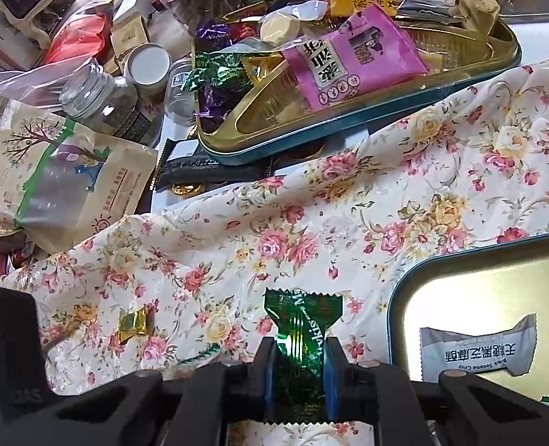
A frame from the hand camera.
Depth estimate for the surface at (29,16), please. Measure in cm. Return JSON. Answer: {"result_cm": 172.7}
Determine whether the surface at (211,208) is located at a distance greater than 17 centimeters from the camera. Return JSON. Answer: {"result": true}
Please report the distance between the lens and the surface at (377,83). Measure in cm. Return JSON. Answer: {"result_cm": 29.9}
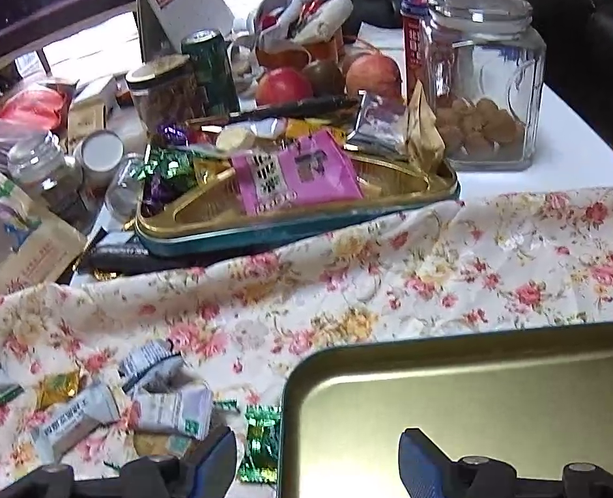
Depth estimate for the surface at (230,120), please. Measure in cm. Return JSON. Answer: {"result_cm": 49.3}
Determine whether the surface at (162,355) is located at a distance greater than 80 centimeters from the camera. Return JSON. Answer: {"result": false}
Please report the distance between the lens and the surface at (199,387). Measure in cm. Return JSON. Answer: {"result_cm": 35.2}
